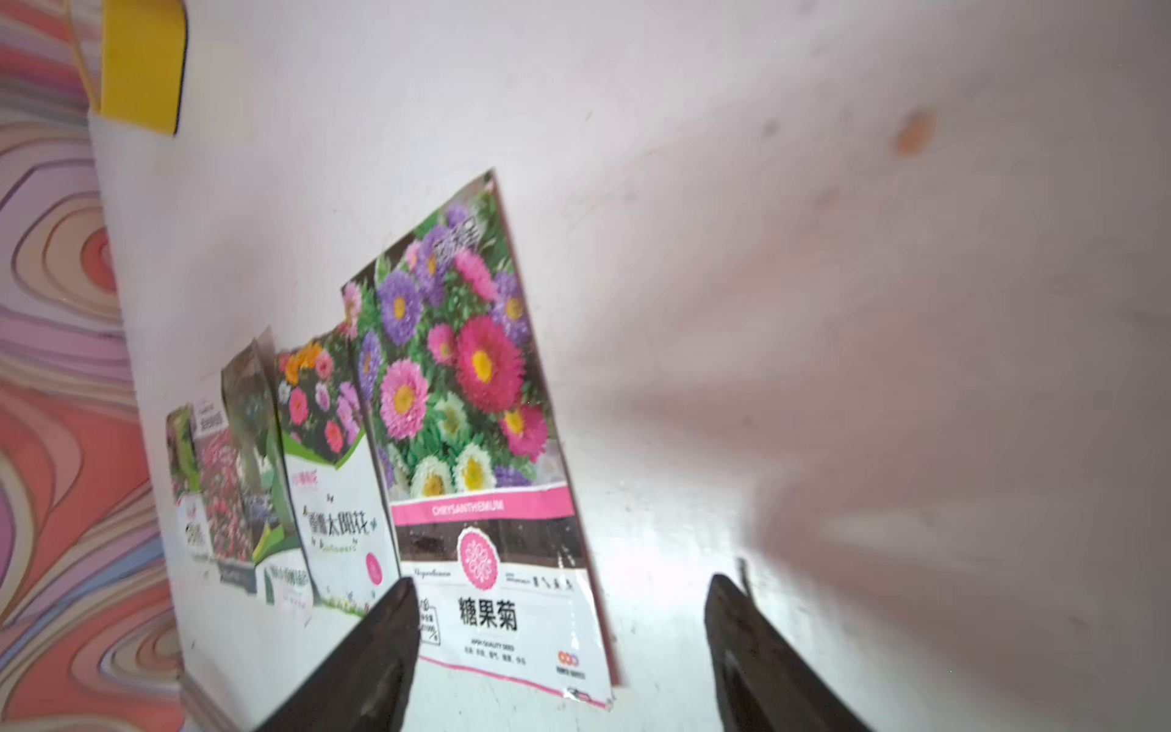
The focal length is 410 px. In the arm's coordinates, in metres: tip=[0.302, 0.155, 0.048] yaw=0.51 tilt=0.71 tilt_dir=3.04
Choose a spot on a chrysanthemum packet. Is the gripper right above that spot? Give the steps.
Chrysanthemum packet: at (455, 405)
Spot straight below the gripper: (642, 531)
Error right in the image ≈ -0.085 m
Error up in the image ≈ 0.029 m
Image right, in the arm's axes = (cos(yaw), sin(yaw)) = (cos(0.51), sin(0.51)) = (0.873, 0.488)
Image up, in the arm's axes = (-sin(yaw), cos(yaw)) = (-0.488, 0.873)
Move = error right * image right + error up * image up = -0.085 * (0.873, 0.488) + 0.029 * (-0.488, 0.873) = (-0.088, -0.016) m
New position = tip + move = (0.302, 0.155) + (-0.088, -0.016) = (0.214, 0.139) m
Length of the move = sqrt((-0.088)^2 + (-0.016)^2) = 0.089 m
Lined up (within 0.02 m)? 0.089 >= 0.02, so no
